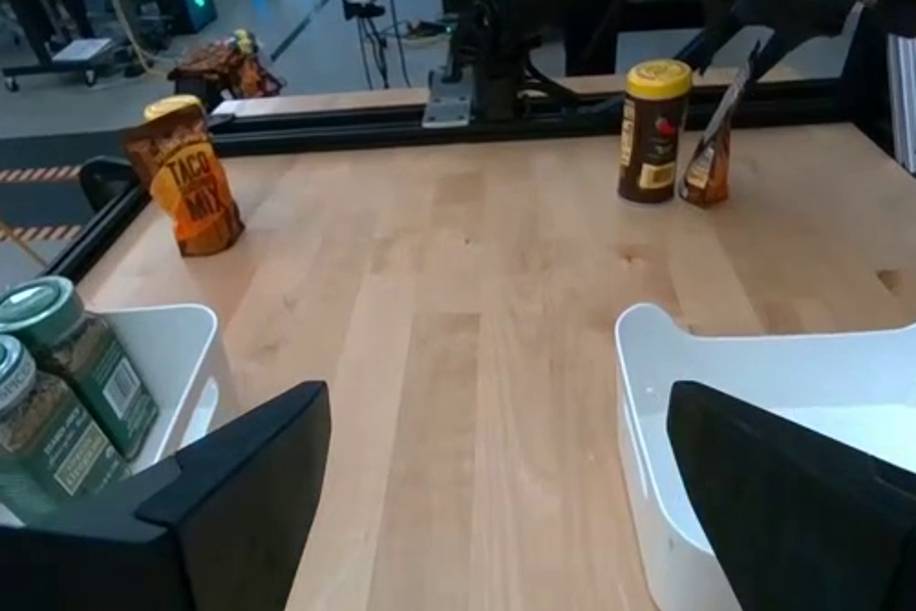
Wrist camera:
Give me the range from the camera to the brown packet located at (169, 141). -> 470 mm
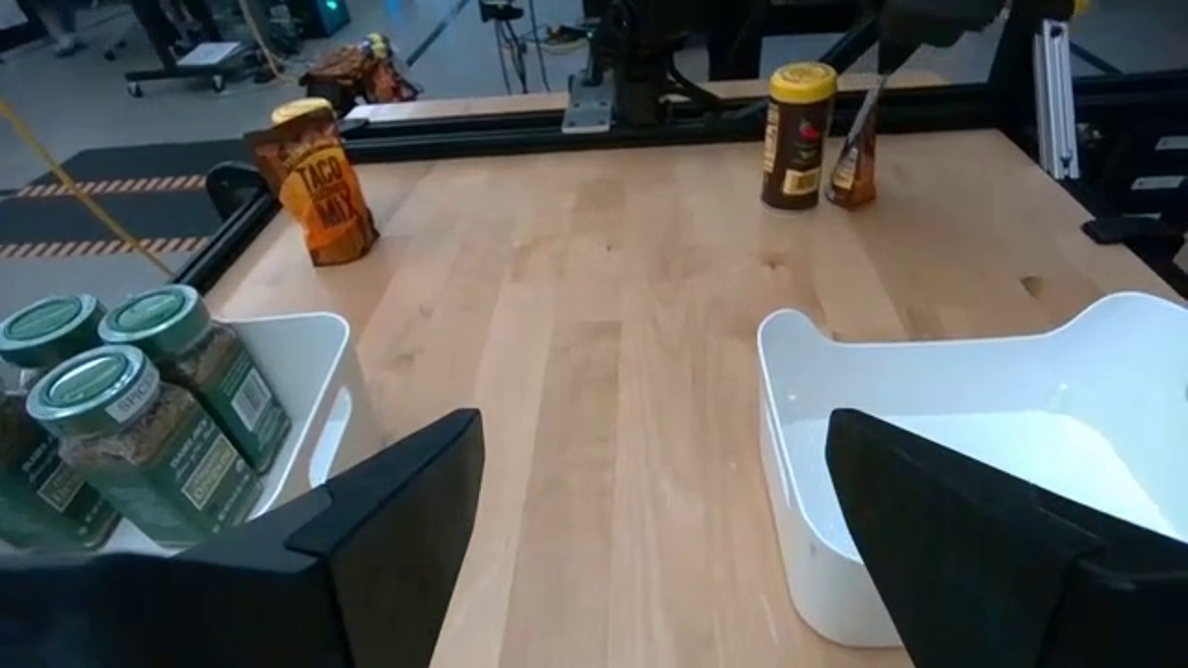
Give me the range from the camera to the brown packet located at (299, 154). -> 459 mm
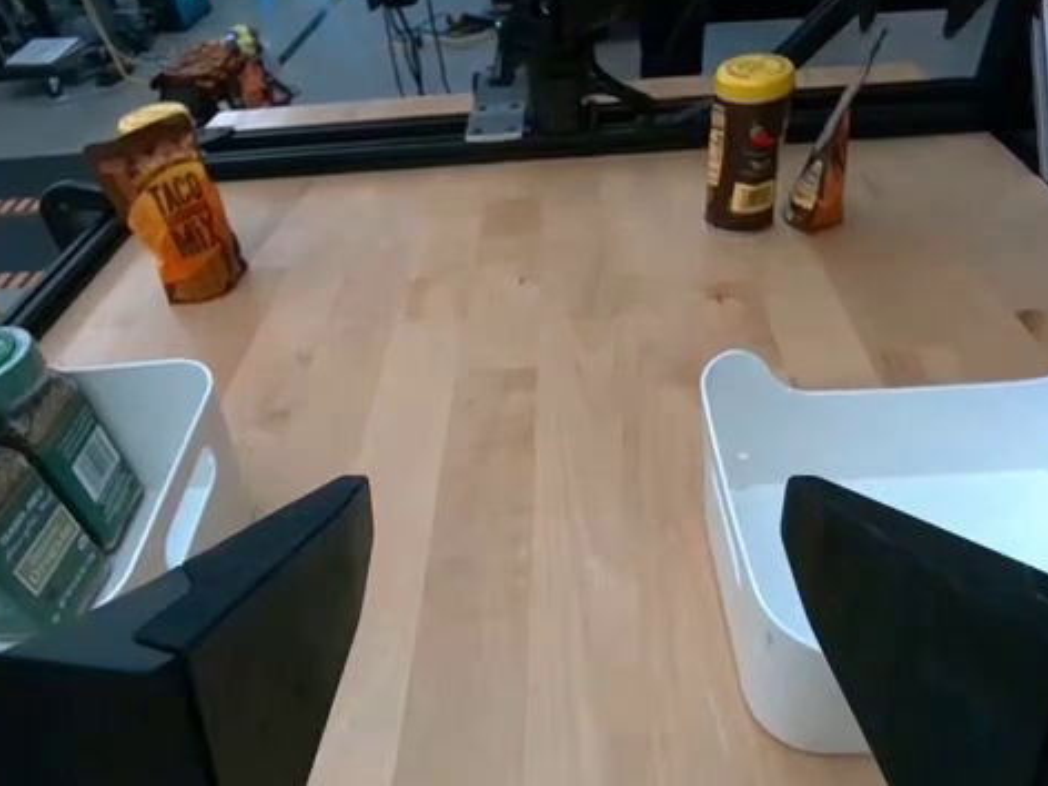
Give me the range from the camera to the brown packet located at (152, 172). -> 459 mm
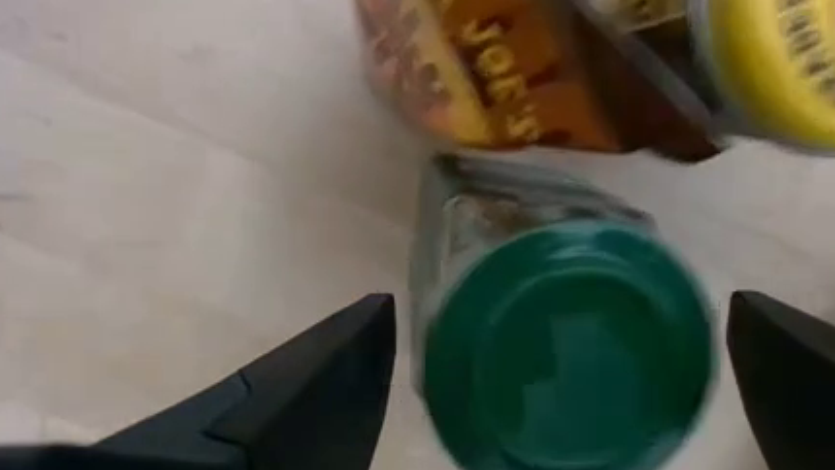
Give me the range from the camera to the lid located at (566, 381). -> 89 mm
